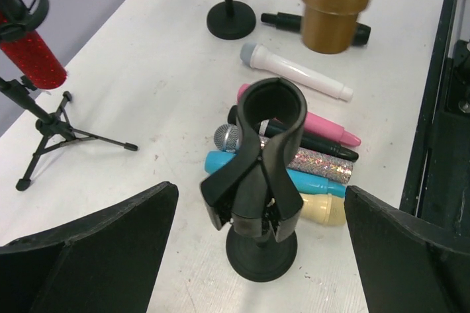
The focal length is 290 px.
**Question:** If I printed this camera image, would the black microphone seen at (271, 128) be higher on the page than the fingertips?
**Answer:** Yes.

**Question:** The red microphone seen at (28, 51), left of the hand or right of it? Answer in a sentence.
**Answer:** The red microphone seen at (28, 51) is positioned to the gripper's left.

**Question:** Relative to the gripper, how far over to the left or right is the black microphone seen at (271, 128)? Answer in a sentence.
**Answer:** The arm's lateral step to align the jaws with the black microphone seen at (271, 128) is 0.6 cm right.

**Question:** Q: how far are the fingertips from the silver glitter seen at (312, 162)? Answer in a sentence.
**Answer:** The Euclidean distance from the gripper fingertips to the silver glitter seen at (312, 162) is 32.9 cm.

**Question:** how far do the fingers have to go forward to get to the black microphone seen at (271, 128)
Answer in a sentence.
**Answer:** The along-axis distance from the fingertips to the black microphone seen at (271, 128) works out to 27.3 cm.

